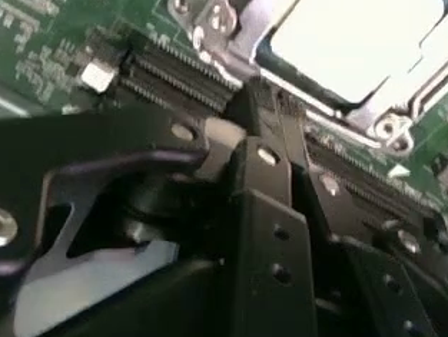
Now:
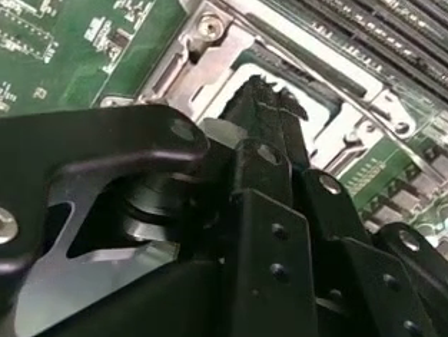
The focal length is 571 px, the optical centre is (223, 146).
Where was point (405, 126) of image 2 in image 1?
out of view
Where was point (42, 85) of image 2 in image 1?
out of view
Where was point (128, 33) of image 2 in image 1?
out of view
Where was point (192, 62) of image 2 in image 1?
out of view
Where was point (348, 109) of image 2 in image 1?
out of view
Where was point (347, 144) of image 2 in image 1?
out of view
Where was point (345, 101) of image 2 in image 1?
out of view
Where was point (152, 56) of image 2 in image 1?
out of view
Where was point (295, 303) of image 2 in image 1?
on the gripper
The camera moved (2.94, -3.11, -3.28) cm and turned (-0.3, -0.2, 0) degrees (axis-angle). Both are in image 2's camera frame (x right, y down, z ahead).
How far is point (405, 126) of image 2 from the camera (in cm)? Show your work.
In image 1: out of view, so can't triangulate
Estimated depth ≈ 21.2 cm
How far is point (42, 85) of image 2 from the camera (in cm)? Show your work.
In image 1: out of view, so can't triangulate
Estimated depth ≈ 21.3 cm
